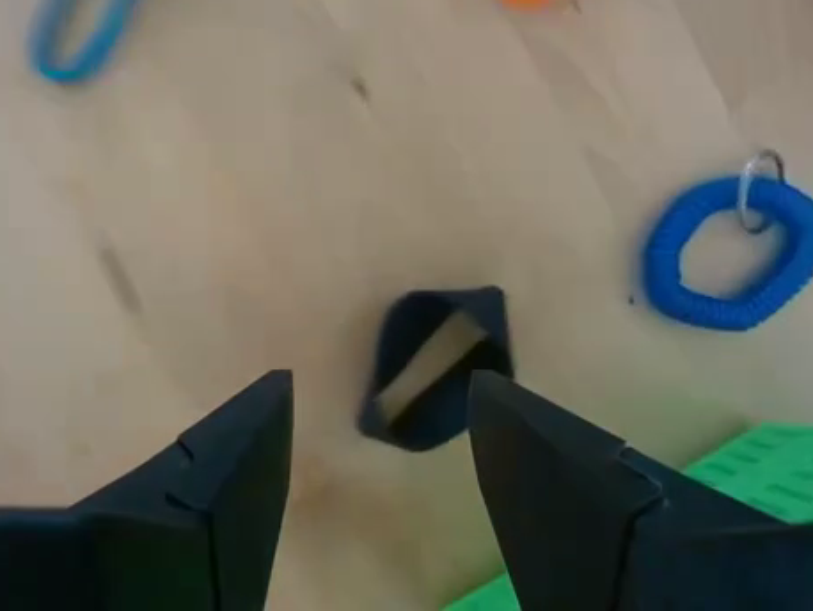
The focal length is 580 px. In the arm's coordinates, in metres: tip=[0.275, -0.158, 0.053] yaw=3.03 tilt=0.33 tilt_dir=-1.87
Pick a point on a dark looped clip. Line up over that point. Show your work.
Dark looped clip: at (430, 421)
Going straight down, the gripper lands at: (348, 356)
Offset right in the picture ≈ 0.022 m
Offset up in the picture ≈ -0.018 m
Picture right, in the arm's axes = (cos(yaw), sin(yaw)) = (cos(3.03), sin(3.03)) = (-0.994, 0.111)
Picture up, in the arm's axes = (-sin(yaw), cos(yaw)) = (-0.111, -0.994)
Move = offset right × picture right + offset up × picture up = 0.022 × (-0.994, 0.111) + (-0.018) × (-0.111, -0.994) = (-0.020, 0.020) m
Goal = tip + move = (0.275, -0.158) + (-0.020, 0.020) = (0.255, -0.138) m
Distance to move = √((-0.020)² + 0.020²) = 0.028 m
Already lined up (within 0.02 m)? 0.028 ≥ 0.02, so no
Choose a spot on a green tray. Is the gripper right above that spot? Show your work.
Green tray: at (805, 471)
Going straight down, the gripper lands at: (348, 356)
Offset right in the picture ≈ 0.115 m
Offset up in the picture ≈ -0.027 m
Picture right, in the arm's axes = (cos(yaw), sin(yaw)) = (cos(3.03), sin(3.03)) = (-0.994, 0.111)
Picture up, in the arm's axes = (-sin(yaw), cos(yaw)) = (-0.111, -0.994)
Move = offset right × picture right + offset up × picture up = 0.115 × (-0.994, 0.111) + (-0.027) × (-0.111, -0.994) = (-0.111, 0.040) m
Goal = tip + move = (0.275, -0.158) + (-0.111, 0.040) = (0.164, -0.118) m
Distance to move = √((-0.111)² + 0.040²) = 0.118 m
Lined up (within 0.02 m)? 0.118 ≥ 0.02, so no
